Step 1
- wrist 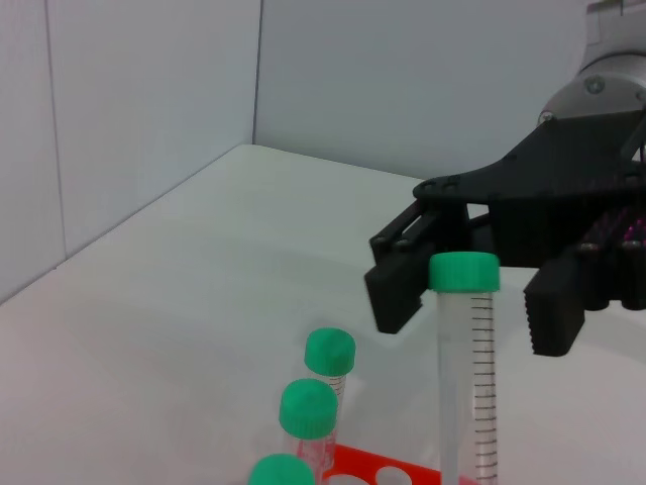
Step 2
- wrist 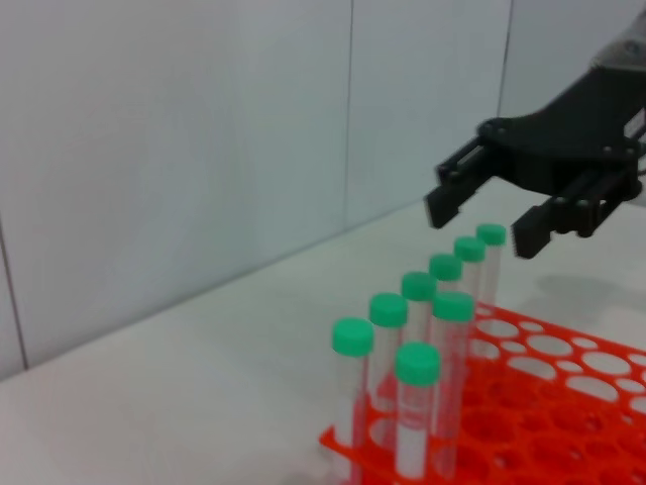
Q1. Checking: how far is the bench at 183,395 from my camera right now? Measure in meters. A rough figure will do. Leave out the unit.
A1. 0.45

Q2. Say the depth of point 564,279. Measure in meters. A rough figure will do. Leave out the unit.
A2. 0.64

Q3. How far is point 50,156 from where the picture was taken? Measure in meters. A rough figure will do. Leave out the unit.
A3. 0.46

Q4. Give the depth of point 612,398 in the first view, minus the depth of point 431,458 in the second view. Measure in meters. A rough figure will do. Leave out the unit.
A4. 0.12

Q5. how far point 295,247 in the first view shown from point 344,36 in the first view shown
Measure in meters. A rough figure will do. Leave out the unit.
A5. 0.30

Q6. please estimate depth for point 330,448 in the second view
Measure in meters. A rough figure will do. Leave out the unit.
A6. 0.32

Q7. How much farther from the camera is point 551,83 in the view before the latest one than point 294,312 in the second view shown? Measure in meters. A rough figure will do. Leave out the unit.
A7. 0.13

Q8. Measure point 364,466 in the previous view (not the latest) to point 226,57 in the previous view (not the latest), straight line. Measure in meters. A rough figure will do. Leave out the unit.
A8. 0.53

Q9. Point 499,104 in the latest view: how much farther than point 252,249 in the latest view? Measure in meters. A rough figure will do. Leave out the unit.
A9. 0.33

